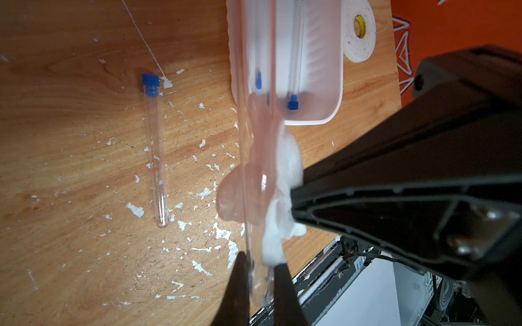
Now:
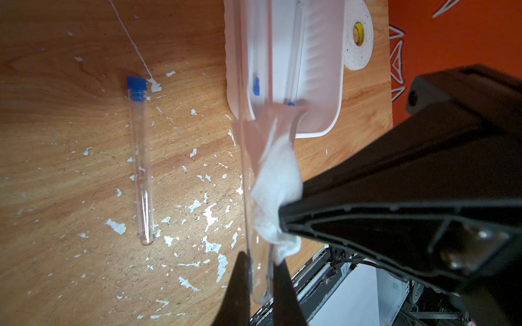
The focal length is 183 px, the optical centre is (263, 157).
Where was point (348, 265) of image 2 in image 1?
[362, 260]
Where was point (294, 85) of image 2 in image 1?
[296, 79]
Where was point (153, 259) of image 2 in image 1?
[168, 242]
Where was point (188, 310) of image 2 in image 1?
[201, 294]
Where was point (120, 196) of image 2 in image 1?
[138, 182]
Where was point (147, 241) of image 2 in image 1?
[162, 225]
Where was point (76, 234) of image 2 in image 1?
[101, 215]
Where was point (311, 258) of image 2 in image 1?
[321, 251]
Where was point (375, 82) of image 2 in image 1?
[380, 74]
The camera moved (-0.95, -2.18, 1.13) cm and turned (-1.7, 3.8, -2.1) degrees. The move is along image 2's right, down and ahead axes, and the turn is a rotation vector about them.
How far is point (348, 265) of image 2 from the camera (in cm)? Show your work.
In image 1: (362, 260)
Lens distortion: small, but non-square pixels can throw off triangulation
Estimated depth ≈ 45.6 cm
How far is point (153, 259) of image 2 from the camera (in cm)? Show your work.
In image 1: (168, 242)
Lens distortion: small, but non-square pixels can throw off triangulation
Estimated depth ≈ 20.7 cm
